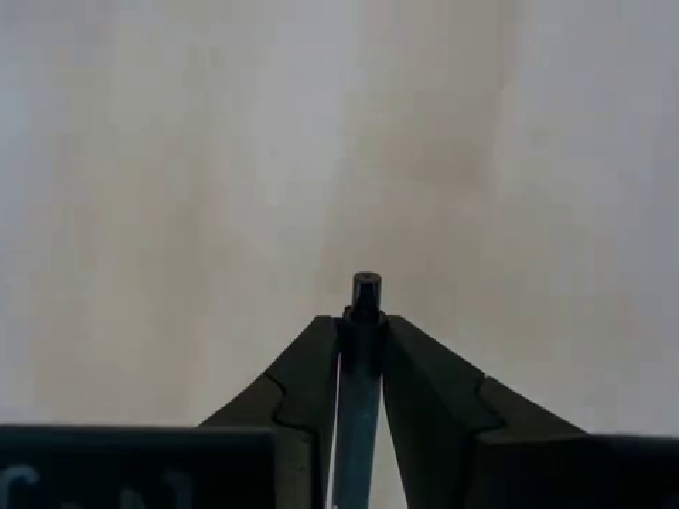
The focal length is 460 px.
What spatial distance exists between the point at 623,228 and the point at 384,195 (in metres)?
0.073

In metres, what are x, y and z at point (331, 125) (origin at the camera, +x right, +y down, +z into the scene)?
(-0.003, -0.043, 0.154)

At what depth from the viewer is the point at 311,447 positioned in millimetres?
61

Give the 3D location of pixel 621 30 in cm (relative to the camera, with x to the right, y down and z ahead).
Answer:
(8.1, -6.5, 13.9)

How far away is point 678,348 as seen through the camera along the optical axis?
0.147m

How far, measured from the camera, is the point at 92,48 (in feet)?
0.537

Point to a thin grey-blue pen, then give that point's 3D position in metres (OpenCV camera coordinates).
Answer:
(358,396), at (0.004, 0.031, 0.100)

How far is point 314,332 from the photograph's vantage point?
94mm

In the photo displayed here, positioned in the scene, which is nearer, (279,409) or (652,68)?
(279,409)

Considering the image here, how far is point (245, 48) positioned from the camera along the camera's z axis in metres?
0.156

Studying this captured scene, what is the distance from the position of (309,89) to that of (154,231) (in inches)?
3.03

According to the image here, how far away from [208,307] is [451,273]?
8.9 cm

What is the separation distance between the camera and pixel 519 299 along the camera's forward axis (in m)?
0.152

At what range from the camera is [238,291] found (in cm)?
16.7

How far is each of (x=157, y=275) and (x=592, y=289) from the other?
15.0cm

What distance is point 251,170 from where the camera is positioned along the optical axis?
6.31 inches

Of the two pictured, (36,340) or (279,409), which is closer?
(279,409)

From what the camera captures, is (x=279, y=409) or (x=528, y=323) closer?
(x=279, y=409)
